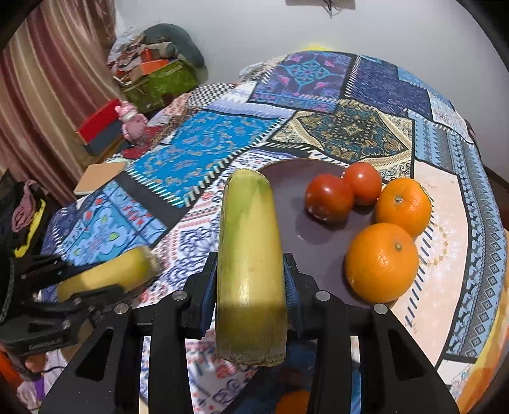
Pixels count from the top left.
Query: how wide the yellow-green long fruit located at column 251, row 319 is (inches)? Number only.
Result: 1.3
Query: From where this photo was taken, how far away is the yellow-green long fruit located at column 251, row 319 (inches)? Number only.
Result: 3.1
